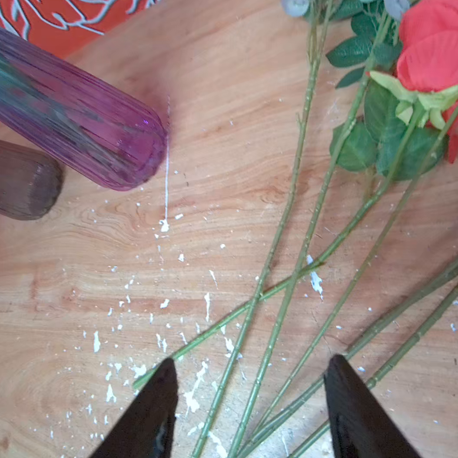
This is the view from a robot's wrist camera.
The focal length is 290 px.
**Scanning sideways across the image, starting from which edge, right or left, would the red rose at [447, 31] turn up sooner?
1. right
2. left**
1.

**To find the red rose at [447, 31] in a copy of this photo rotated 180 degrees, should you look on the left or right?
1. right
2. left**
2.

